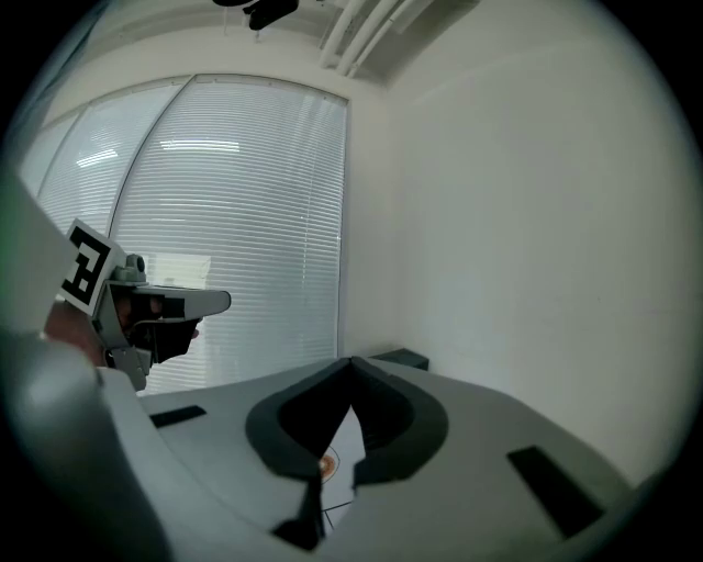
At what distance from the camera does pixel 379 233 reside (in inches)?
31.00

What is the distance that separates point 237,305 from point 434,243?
790 millimetres

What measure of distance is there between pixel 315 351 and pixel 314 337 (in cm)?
6.4

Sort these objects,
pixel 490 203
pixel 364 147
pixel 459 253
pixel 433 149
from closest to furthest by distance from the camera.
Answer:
pixel 490 203 < pixel 459 253 < pixel 433 149 < pixel 364 147

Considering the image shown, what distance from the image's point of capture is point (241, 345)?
1.793ft

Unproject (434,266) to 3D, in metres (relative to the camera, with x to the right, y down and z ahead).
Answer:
(0.318, -0.048, 0.597)

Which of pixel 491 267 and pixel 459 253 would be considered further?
pixel 459 253

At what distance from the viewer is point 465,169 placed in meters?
0.46

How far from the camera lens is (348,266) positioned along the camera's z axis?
2.348ft

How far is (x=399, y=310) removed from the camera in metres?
0.76

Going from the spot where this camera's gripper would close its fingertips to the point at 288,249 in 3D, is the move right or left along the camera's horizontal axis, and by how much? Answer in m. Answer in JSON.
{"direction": "left", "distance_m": 0.250}

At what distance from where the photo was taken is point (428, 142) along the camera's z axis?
0.59 metres

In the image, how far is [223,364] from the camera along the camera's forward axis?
0.51 m

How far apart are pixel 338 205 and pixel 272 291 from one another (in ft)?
1.57

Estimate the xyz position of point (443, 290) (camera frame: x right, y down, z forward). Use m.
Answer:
(0.332, 0.042, 0.557)

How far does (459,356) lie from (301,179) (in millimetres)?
945

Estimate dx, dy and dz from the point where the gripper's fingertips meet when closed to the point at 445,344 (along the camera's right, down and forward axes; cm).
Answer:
(34.5, 18.4, 42.4)

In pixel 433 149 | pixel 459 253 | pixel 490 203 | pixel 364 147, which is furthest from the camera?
pixel 364 147

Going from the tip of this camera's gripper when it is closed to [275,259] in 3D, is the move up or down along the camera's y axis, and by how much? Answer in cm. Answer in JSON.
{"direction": "up", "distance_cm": 12.9}

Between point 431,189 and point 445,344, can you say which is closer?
point 445,344

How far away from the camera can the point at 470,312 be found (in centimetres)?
45.9

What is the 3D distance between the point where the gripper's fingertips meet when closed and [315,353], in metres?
0.64

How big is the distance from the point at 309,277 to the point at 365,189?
511mm

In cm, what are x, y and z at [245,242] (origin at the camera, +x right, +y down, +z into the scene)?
(-41.0, -14.2, 57.0)

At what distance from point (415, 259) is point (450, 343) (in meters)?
0.36

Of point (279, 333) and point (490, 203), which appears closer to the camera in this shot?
point (490, 203)

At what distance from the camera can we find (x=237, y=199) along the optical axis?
55.1 centimetres
